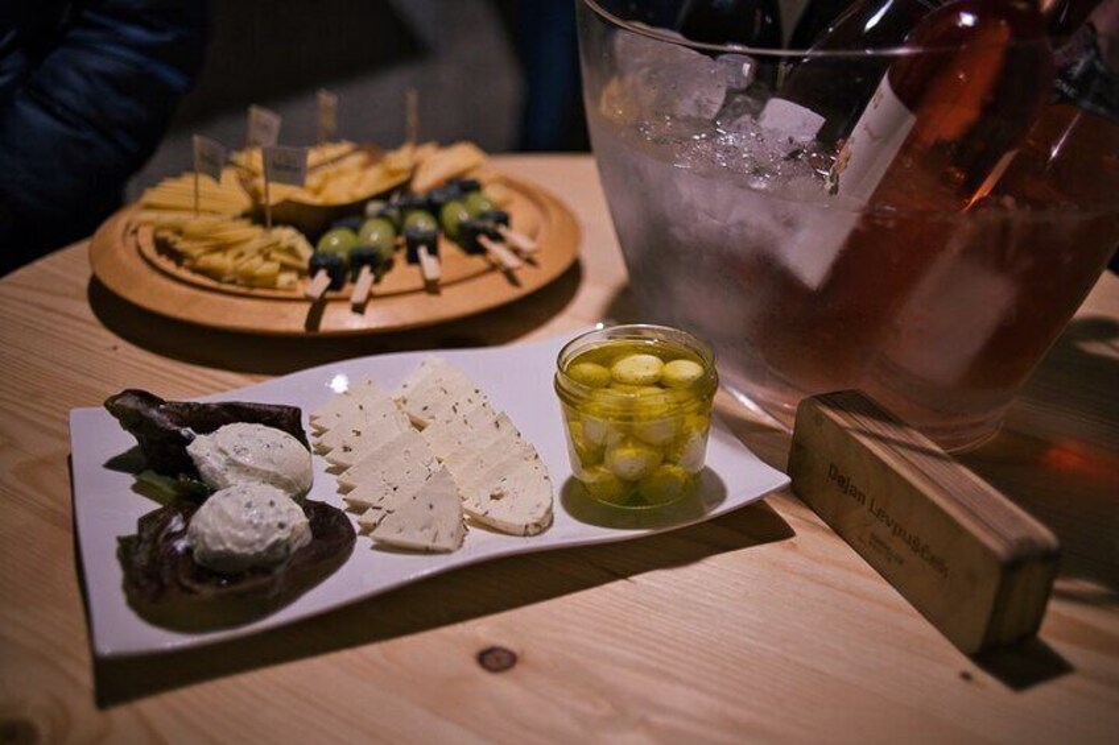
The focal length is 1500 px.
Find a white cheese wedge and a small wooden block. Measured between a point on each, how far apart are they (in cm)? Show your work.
White cheese wedge: pixel (424, 518), depth ≈ 64.9 cm
Small wooden block: pixel (924, 521), depth ≈ 62.9 cm
Difference across the image ≈ 21.2 cm
Depth difference = 64.9 − 62.9 = 2.0 cm
Straight-line distance = √(difference across the image² + depth difference²) = √(21.2² + 2.0²) = 21.3 cm
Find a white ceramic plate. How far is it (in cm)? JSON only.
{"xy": [376, 566], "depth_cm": 63.6}
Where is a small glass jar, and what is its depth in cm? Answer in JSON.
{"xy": [636, 412], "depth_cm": 65.6}
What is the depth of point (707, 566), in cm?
66.6
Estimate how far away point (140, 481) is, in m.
0.68
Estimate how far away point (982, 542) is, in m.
0.60
